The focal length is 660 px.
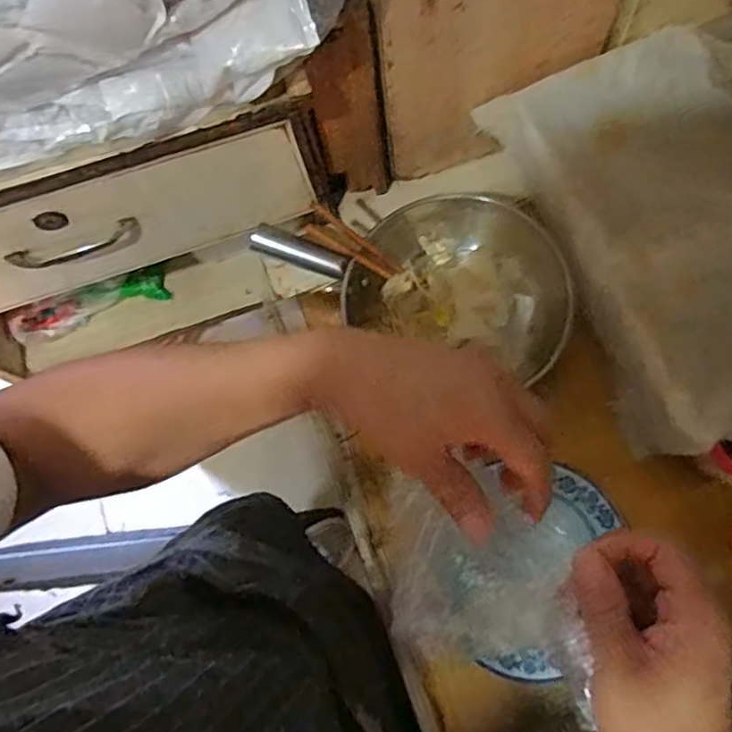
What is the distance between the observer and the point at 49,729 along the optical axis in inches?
11.36

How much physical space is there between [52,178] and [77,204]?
0.05 meters

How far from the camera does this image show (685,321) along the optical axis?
557 mm

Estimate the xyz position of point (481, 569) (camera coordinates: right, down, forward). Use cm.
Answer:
(6.3, 10.8, 36.3)

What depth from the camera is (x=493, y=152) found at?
30.27 inches

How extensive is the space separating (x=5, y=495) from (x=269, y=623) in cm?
18.7

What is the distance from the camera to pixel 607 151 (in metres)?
0.61

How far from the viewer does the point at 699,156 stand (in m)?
0.60

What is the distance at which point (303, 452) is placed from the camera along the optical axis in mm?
1479

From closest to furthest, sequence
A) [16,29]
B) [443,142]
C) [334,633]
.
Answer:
[16,29] < [334,633] < [443,142]

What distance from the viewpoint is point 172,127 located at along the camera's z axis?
0.53 meters

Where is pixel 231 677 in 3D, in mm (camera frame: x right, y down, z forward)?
(-71, 167, 387)

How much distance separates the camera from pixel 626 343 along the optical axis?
56.3 centimetres

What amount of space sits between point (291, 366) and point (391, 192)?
478 mm

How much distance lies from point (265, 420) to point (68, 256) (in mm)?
361

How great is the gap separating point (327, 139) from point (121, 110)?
0.691 ft

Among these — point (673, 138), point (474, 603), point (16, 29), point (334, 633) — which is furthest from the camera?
point (673, 138)

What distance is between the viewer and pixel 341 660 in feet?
1.66

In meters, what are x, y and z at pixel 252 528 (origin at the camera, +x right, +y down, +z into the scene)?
(-0.095, 0.138, 0.600)

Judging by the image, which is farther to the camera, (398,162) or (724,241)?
(398,162)

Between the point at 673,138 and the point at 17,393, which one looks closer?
the point at 17,393
